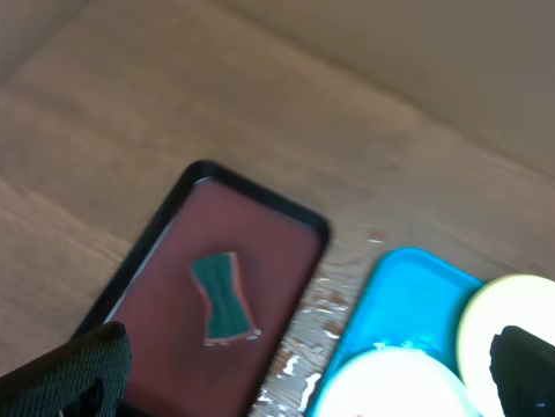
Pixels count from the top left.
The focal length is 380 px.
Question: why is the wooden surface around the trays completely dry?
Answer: it isn't completely dry, there are wet patches and droplets on it.

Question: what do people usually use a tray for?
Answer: a tray is normally used for holding or carrying things.

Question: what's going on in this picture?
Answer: a top-down view of a wooden surface with two trays, a small sponge-like item, some pale round dishes and splashes of liquid, with dark gripper fingers at the bottom corners.

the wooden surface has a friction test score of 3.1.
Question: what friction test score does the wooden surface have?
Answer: its friction test score is 3.1.

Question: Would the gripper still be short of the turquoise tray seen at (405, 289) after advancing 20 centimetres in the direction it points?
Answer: Yep

